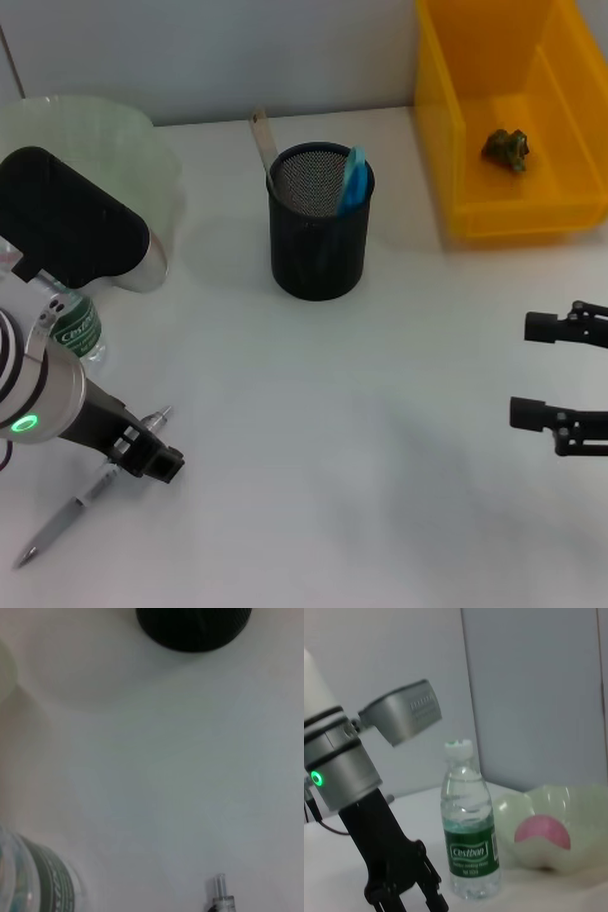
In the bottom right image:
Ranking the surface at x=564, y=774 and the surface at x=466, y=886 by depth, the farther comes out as the surface at x=564, y=774.
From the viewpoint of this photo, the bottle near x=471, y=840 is 0.486m away.
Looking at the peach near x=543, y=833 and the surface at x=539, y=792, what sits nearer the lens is the peach near x=543, y=833.
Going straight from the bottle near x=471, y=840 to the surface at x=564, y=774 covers 0.341m.
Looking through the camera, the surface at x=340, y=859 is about 0.665m away.
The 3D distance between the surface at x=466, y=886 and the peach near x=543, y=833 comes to 0.113m.
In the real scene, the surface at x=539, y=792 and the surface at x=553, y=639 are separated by 0.248m, point to point.
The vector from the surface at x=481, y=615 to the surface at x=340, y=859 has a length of 0.542m.
